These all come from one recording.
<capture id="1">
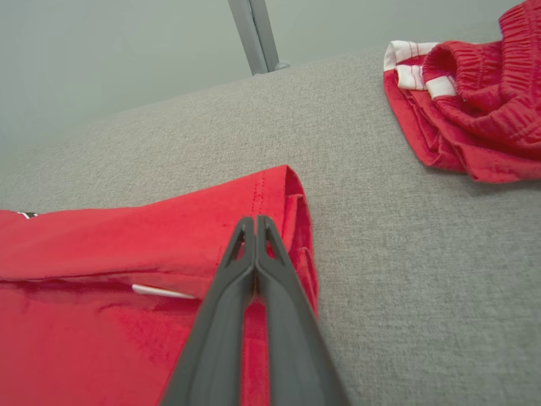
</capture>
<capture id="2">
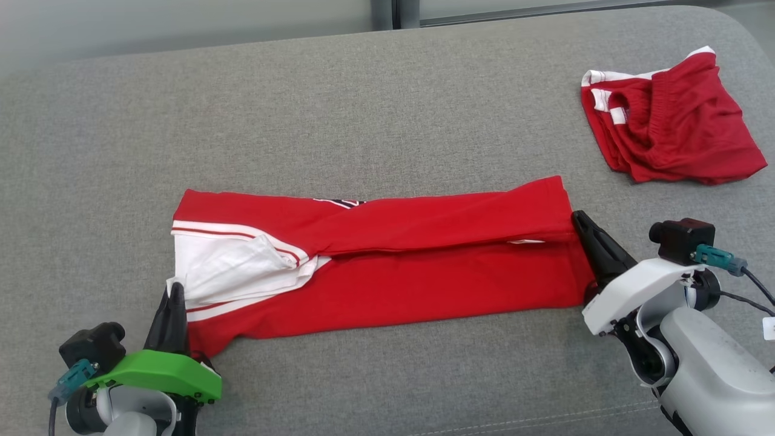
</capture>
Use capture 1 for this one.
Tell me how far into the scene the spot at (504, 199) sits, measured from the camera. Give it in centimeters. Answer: 14.4 centimetres
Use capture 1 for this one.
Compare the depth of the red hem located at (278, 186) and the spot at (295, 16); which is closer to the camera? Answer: the red hem located at (278, 186)
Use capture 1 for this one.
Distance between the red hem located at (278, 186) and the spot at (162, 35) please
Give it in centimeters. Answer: 60.9 centimetres
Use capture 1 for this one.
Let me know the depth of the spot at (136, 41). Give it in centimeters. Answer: 58.7 centimetres
